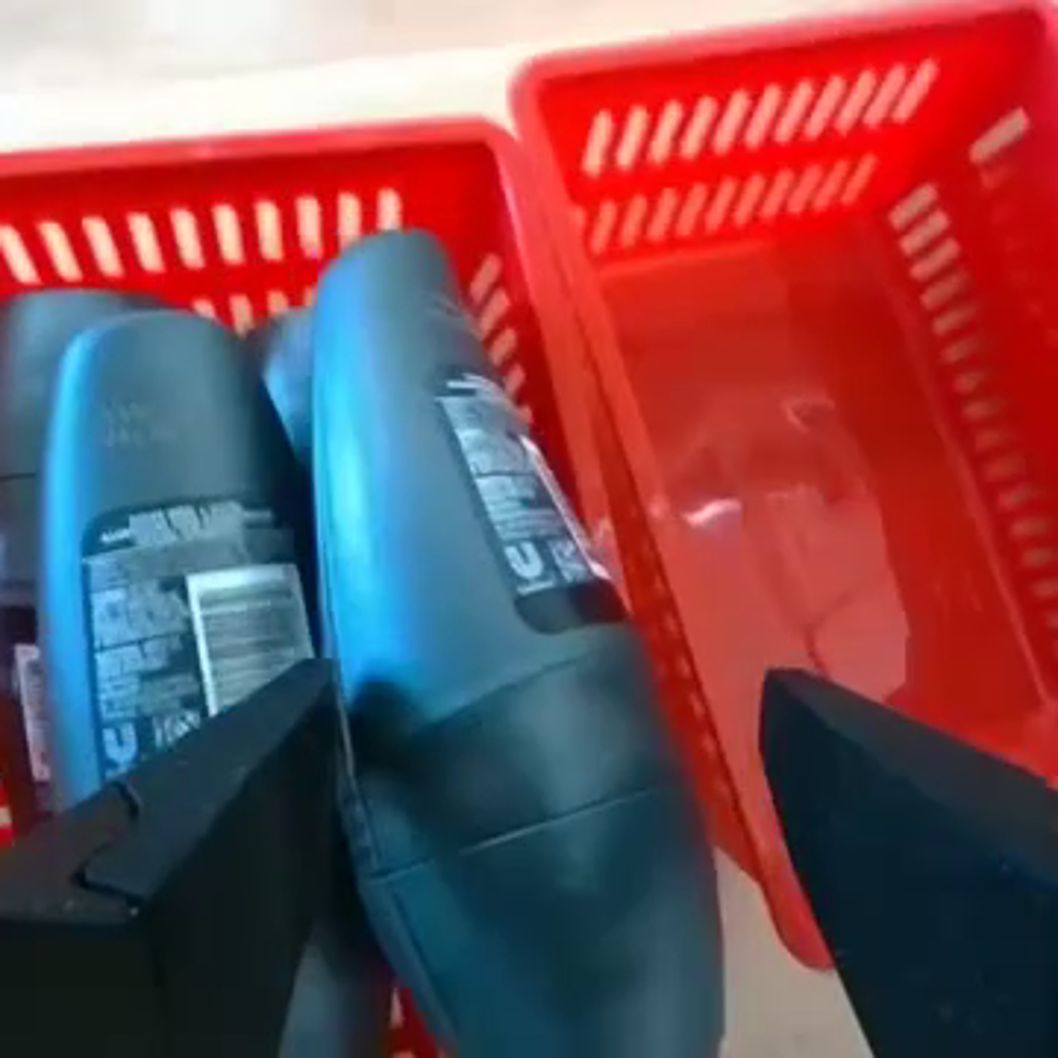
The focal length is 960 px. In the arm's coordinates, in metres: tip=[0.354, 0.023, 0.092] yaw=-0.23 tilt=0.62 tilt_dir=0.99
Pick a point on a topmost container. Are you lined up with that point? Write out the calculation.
Topmost container: at (489, 677)
Where the gripper would land if it went straight down: (536, 707)
Gap right in the image: about -0.005 m
Gap up in the image: about 0.004 m
Image right, in the arm's axes = (cos(yaw), sin(yaw)) = (cos(-0.23), sin(-0.23)) = (0.974, -0.228)
Image up, in the arm's axes = (-sin(yaw), cos(yaw)) = (0.228, 0.974)
Move = gap right * image right + gap up * image up = -0.005 * (0.974, -0.228) + 0.004 * (0.228, 0.974) = (-0.004, 0.005) m
Target = tip + move = (0.354, 0.023) + (-0.004, 0.005) = (0.350, 0.028) m
Length of the move = sqrt((-0.004)^2 + 0.005^2) = 0.006 m
Lined up (within 0.02 m)? 0.006 < 0.02, so yes
